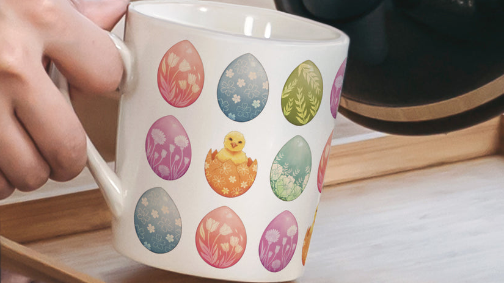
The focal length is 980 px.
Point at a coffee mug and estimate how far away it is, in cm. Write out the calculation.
Location: (222, 138)
Opposite edges: (202, 275), (239, 7)
Size in pixels = √((239 − 202)² + (275 − 7)²) = 271 px
Actual size ≈ 9.9 cm
Depth = focal length × actual size ÷ size in pixels = 980 × 9.9 ÷ 271 = 35.8 cm
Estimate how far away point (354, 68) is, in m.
0.41
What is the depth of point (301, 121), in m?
0.35
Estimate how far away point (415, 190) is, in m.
0.47
